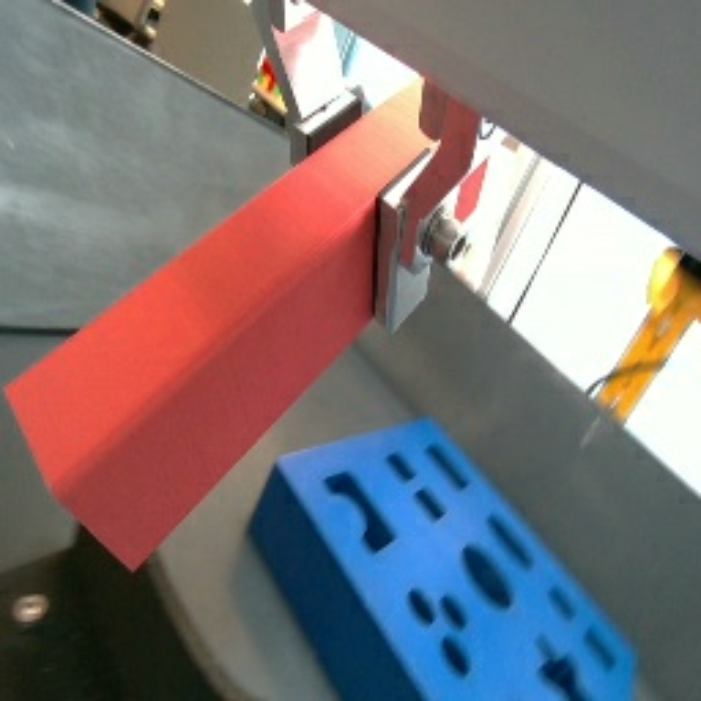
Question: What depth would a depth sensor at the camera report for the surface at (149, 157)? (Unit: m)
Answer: 0.398

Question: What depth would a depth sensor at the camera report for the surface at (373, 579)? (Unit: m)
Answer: 0.250

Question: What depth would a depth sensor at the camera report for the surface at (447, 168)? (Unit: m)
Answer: 0.109

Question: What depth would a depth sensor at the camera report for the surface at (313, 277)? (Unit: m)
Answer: 0.110

